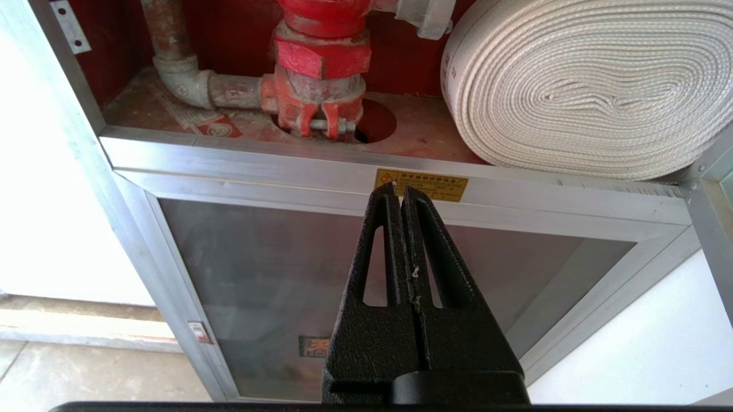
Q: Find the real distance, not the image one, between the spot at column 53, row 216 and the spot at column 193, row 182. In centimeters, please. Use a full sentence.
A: The direct distance between the spot at column 53, row 216 and the spot at column 193, row 182 works out to 62.8 centimeters.
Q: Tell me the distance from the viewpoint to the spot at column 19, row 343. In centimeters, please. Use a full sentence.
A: In this image, the depth of the spot at column 19, row 343 is roughly 113.0 centimeters.
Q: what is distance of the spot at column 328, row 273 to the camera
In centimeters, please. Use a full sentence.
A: Seen from the camera, the spot at column 328, row 273 lies at a depth of 49.8 centimeters.
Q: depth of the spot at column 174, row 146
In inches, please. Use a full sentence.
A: The camera is separated from the spot at column 174, row 146 by 13.8 inches.
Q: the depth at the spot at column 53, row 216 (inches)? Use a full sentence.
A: The spot at column 53, row 216 appears at a camera distance of 30.5 inches.
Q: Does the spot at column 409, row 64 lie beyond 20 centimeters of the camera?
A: yes
